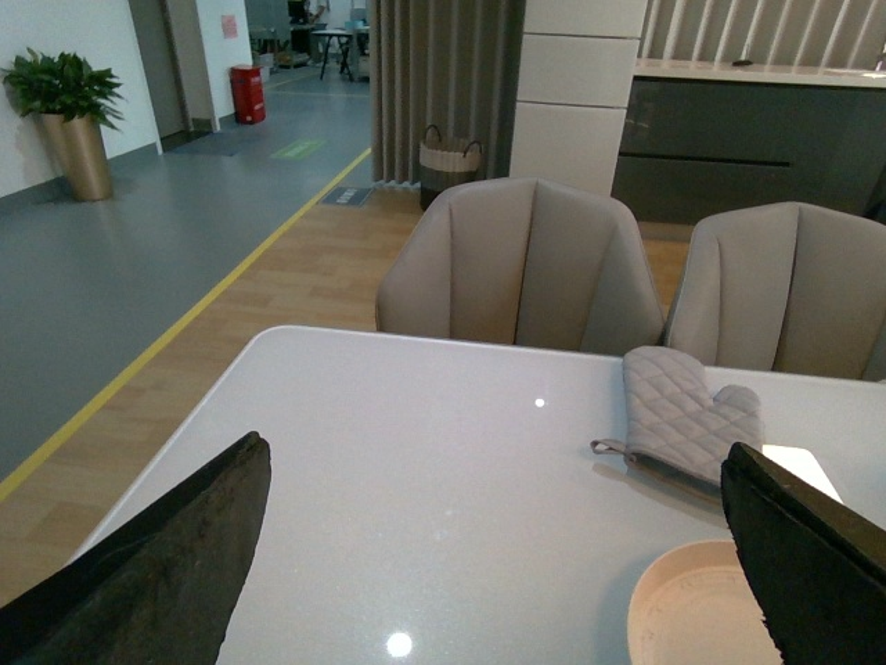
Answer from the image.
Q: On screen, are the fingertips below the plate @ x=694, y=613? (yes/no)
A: no
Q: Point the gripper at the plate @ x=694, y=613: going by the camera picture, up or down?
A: down
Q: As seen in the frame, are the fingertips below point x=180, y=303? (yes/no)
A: yes
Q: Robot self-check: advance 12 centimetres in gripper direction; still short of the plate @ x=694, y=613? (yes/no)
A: yes
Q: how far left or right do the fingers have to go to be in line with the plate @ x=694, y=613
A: 18.8 centimetres to the right
